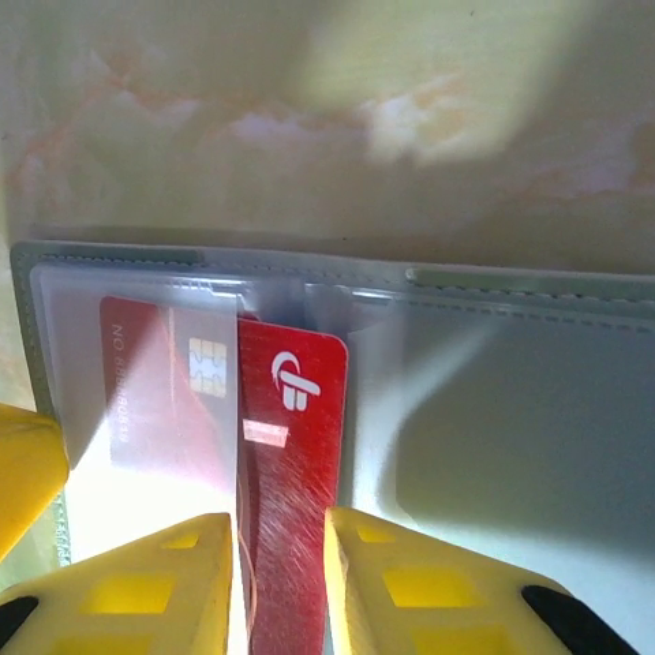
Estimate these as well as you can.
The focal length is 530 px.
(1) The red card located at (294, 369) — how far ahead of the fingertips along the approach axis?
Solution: 0.014 m in the pointing direction.
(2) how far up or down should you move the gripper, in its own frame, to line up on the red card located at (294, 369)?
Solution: You'd move 0.026 m up.
